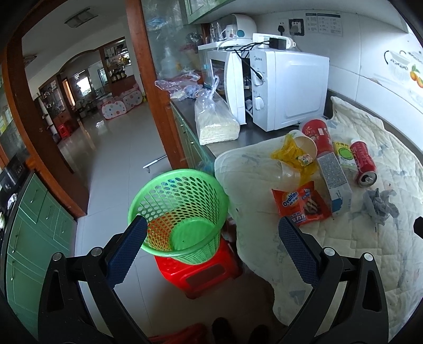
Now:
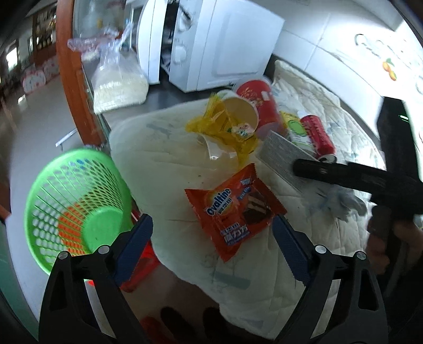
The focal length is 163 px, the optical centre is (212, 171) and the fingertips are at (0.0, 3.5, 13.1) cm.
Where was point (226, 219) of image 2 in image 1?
[293, 208]
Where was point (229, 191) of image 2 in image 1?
[297, 193]
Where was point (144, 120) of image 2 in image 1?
[239, 152]
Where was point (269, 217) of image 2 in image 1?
[318, 213]
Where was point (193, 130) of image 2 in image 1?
[275, 158]
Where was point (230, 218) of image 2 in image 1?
[295, 208]
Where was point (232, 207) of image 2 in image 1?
[297, 202]
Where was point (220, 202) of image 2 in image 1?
[291, 198]
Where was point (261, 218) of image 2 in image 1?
[314, 213]
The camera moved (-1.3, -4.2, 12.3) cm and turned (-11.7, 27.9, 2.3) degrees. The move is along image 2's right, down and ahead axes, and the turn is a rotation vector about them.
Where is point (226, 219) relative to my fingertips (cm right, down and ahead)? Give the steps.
Match in image 1: (293, 208)
Lens distortion: too large to triangulate
Depth by eye ≈ 15.7 cm
Right of the camera ≈ 1.4 cm
Down from the camera ≈ 4.8 cm
From the fingertips = (right, down, depth) - fingertips = (1.4, 4.8, 15.7) - (0.0, 3.5, 13.1) = (1.4, 1.3, 2.6) cm
Between the fingers? no
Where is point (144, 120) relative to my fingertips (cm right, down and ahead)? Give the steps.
Match in image 1: (239, 152)
Lens distortion: too large to triangulate
Depth by eye ≈ 24.5 cm
Right of the camera ≈ -11.4 cm
Down from the camera ≈ -8.3 cm
From the fingertips = (right, down, depth) - fingertips = (-11.4, -8.3, 24.5) - (0.0, 3.5, 13.1) = (-11.4, -11.8, 11.4) cm
Between the fingers? no
